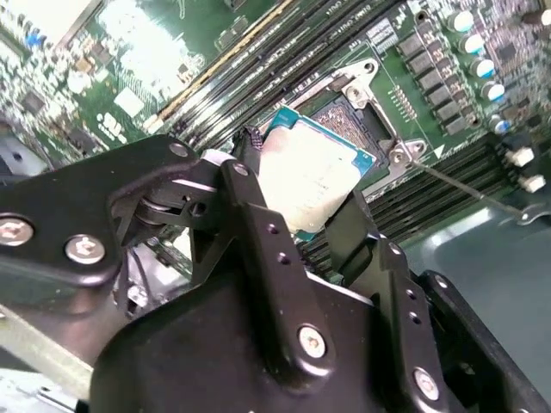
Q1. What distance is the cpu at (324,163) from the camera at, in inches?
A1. 5.7 inches.

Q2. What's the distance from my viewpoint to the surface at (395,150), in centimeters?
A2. 19.6 centimeters.

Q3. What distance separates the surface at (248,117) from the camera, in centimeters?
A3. 19.3 centimeters.

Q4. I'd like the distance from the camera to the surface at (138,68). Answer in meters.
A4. 0.184 meters.

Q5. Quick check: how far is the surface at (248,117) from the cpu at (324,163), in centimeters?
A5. 6.8 centimeters.

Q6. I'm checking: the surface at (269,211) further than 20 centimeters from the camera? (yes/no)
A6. No.

